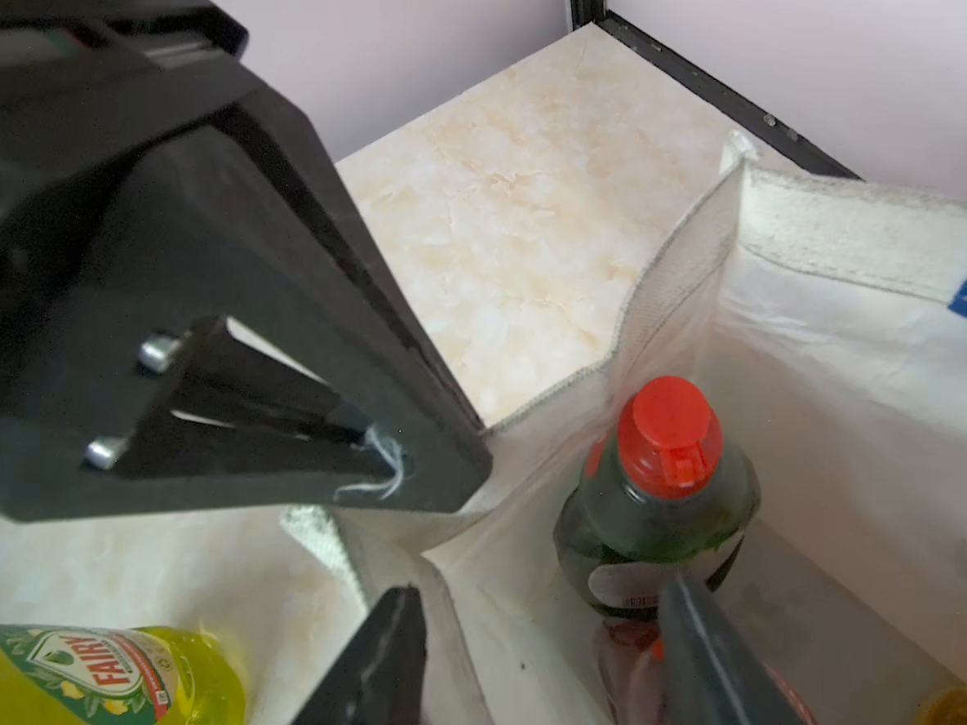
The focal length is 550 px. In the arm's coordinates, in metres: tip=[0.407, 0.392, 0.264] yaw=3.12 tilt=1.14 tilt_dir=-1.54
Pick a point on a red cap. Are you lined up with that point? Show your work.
Red cap: pixel (668, 427)
Spot straight below the gripper: (597, 718)
Offset right in the picture ~ 0.030 m
Offset up in the picture ~ 0.052 m
Picture right, in the arm's axes = (cos(yaw), sin(yaw)) = (cos(3.12), sin(3.12)) = (-1.000, 0.022)
Picture up, in the arm's axes = (-sin(yaw), cos(yaw)) = (-0.022, -1.000)
Move = offset right * picture right + offset up * picture up = 0.030 * (-1.000, 0.022) + 0.052 * (-0.022, -1.000) = (-0.031, -0.051) m
New position = tip + move = (0.407, 0.392) + (-0.031, -0.051) = (0.376, 0.341) m
Distance to move = sqrt((-0.031)**2 + (-0.051)**2) = 0.060 m
Lined up (within 0.02 m)? 0.060 >= 0.02, so no
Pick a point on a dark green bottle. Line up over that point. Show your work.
Dark green bottle: pixel (663, 501)
Spot straight below the gripper: (597, 718)
Offset right in the picture ~ 0.028 m
Offset up in the picture ~ 0.039 m
Picture right, in the arm's axes = (cos(yaw), sin(yaw)) = (cos(3.12), sin(3.12)) = (-1.000, 0.022)
Picture up, in the arm's axes = (-sin(yaw), cos(yaw)) = (-0.022, -1.000)
Move = offset right * picture right + offset up * picture up = 0.028 * (-1.000, 0.022) + 0.039 * (-0.022, -1.000) = (-0.029, -0.038) m
New position = tip + move = (0.407, 0.392) + (-0.029, -0.038) = (0.378, 0.354) m
Distance to move = sqrt((-0.029)**2 + (-0.038)**2) = 0.048 m
Lined up before moving (within 0.02 m)? 0.048 >= 0.02, so no
